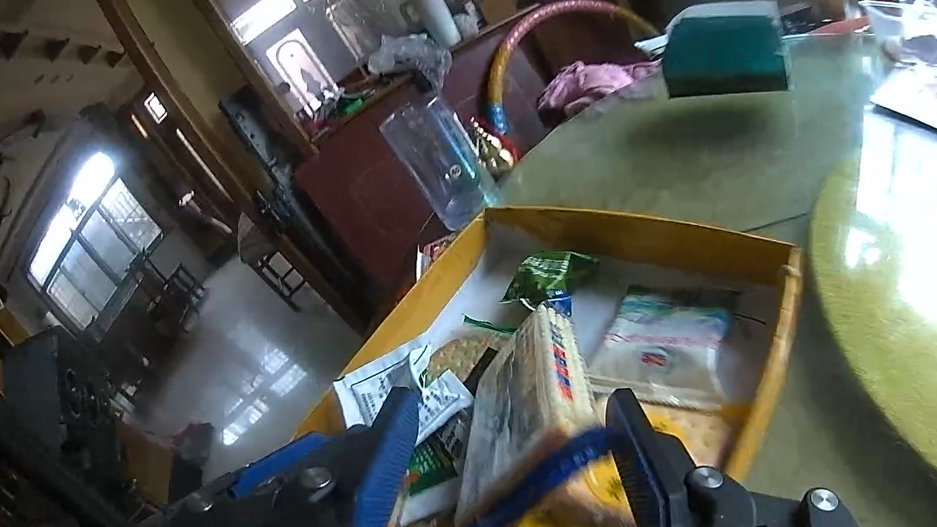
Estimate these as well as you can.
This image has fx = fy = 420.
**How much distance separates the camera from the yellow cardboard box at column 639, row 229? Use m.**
0.24 m

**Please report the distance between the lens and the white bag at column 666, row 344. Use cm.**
19 cm

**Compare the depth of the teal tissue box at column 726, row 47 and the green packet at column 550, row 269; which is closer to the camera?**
the green packet

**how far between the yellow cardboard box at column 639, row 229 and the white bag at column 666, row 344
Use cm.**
8 cm

